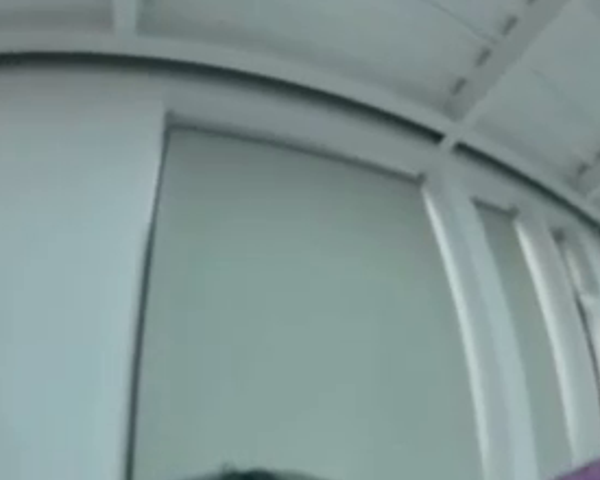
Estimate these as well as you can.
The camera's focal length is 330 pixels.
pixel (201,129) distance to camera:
1.67 m.
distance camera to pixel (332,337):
1.32 m.
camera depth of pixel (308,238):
1.55 m.
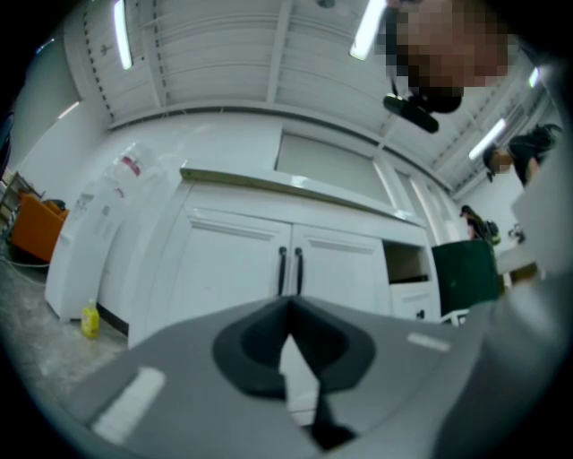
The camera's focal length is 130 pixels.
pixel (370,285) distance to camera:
0.31 m.
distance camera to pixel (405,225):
0.44 m.
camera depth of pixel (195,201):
0.31 m.
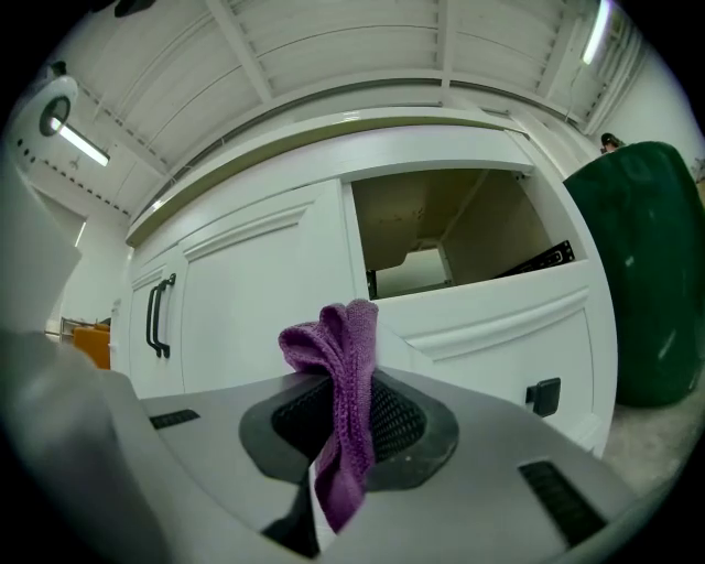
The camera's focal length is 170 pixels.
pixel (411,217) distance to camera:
0.27 m.
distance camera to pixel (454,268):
0.50 m.
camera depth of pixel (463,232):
0.41 m.
